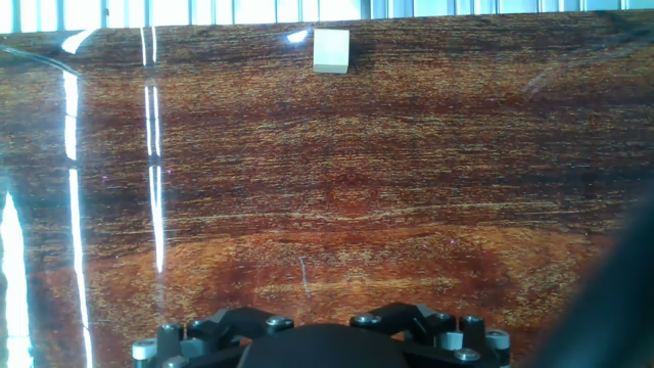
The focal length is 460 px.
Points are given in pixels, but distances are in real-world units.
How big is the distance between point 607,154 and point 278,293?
329 mm

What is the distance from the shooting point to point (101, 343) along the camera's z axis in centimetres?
41.9

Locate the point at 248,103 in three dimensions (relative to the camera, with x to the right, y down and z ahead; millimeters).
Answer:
(-75, -70, 422)

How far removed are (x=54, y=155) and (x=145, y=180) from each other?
0.084 m

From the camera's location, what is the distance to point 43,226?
0.417 metres

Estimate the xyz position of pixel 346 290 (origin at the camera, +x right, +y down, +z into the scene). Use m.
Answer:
(0.015, 0.102, 0.424)

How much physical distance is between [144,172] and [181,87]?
8.4 centimetres

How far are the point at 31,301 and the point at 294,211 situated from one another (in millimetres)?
250

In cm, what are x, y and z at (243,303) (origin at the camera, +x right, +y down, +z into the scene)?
(-7.9, 11.3, 42.2)

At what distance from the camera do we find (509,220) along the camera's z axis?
1.397 feet

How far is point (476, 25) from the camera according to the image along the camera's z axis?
1.399 feet

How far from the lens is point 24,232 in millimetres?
417

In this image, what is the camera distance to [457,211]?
42.5cm

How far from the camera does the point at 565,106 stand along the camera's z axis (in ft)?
1.401

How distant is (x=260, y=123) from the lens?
0.422 metres

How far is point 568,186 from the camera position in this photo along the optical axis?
42.7 cm

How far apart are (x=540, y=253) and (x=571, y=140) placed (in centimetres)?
10.7

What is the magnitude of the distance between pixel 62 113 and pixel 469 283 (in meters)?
0.400
